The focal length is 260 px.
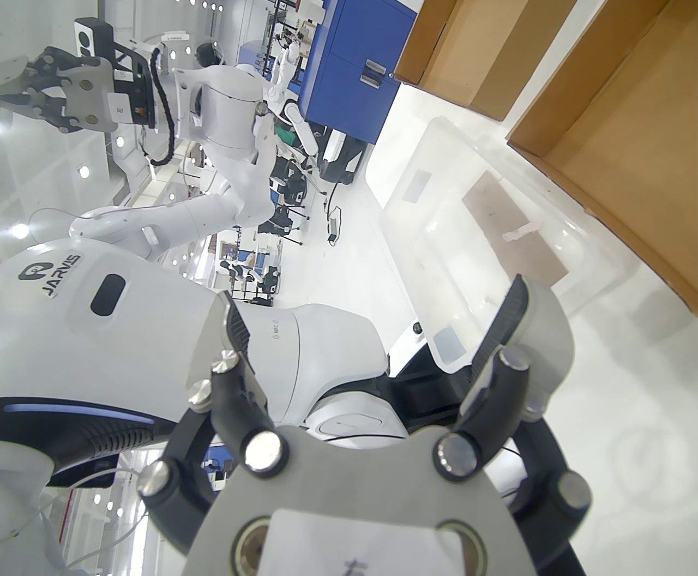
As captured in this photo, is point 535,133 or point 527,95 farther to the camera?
point 527,95

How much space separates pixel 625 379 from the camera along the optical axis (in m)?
0.226

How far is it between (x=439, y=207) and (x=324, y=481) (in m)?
0.478

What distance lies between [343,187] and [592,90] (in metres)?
2.775

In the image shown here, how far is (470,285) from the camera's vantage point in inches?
15.44

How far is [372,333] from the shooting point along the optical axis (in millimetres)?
571

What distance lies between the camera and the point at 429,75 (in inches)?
21.61

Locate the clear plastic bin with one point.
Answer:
[437, 332]

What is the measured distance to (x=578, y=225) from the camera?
26.9 centimetres

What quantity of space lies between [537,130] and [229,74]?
374 millimetres

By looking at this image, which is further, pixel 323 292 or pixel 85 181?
pixel 85 181

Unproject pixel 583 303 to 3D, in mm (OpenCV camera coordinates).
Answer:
(230, 27, 265)

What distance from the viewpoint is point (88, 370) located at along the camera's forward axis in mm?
261

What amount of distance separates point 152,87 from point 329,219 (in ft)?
8.889

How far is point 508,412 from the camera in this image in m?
0.064

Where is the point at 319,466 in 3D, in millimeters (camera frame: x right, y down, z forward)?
(-8, 41, 54)

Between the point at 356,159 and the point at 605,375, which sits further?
the point at 356,159

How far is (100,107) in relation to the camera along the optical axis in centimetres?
24.8
